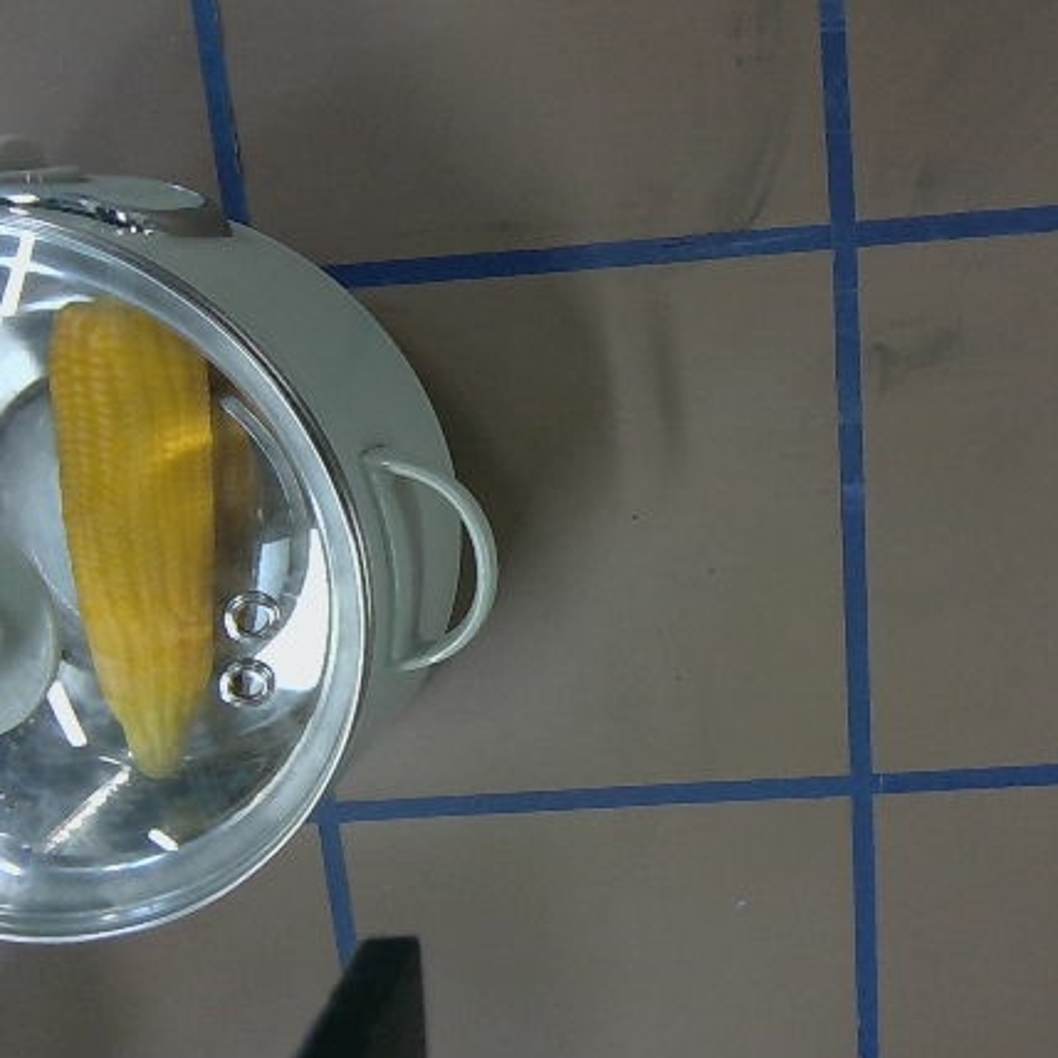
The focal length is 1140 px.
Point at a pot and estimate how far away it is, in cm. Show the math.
Location: (367, 404)
Edge pixels: (189, 189), (189, 913)
Span in the image = 913 − 189 = 724 px
Actual span ≈ 24.9 cm
Depth = focal length × actual span / span in the image = 1140 × 24.9 / 724 = 39.2 cm
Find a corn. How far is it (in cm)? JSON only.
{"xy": [142, 530], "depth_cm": 39.7}
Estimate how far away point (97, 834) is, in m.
0.419
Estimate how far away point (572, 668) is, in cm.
50.3
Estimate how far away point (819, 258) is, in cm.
45.6
